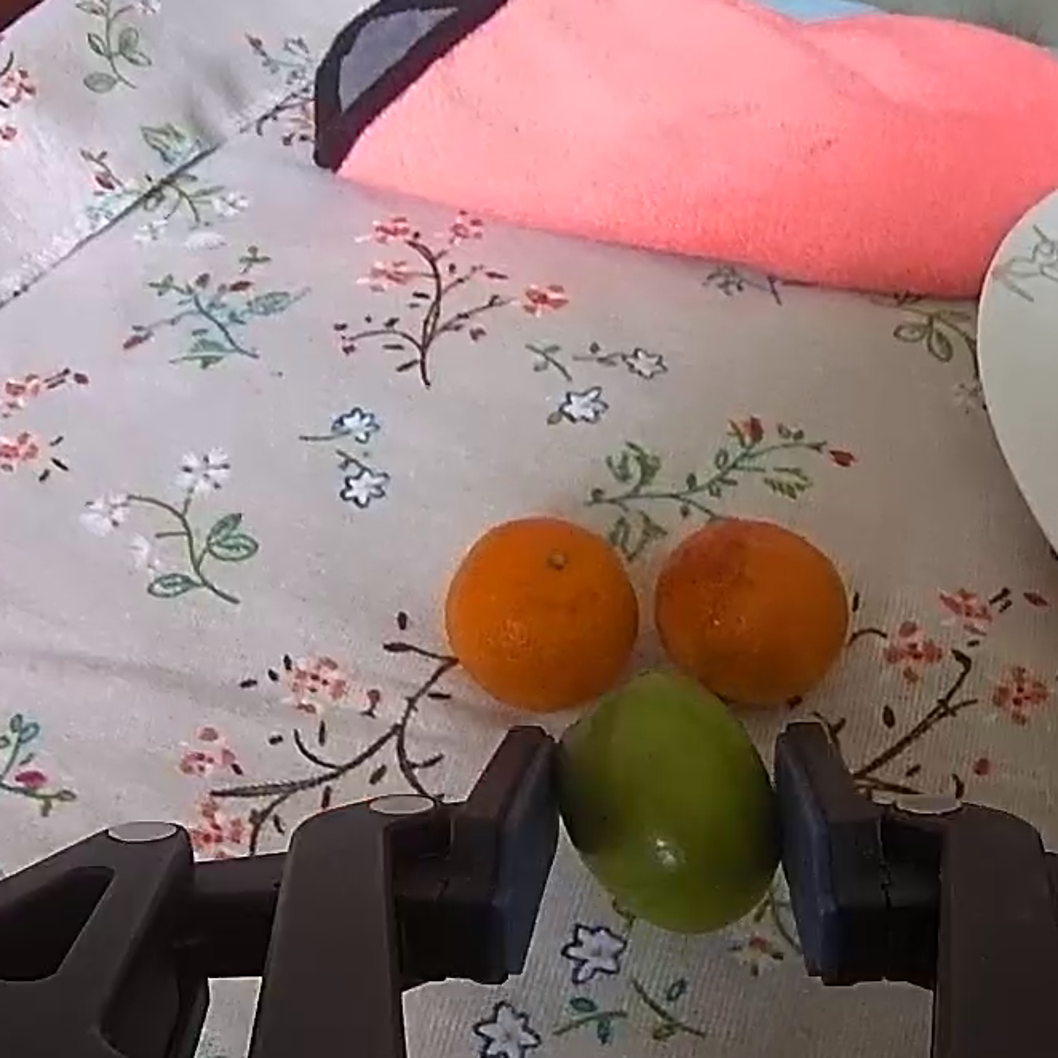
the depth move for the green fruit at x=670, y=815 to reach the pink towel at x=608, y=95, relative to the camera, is farther
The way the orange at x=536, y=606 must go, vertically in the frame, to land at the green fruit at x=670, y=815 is down.
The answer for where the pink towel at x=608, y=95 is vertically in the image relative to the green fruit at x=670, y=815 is up.
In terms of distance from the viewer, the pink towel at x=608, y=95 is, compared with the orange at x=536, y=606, farther.
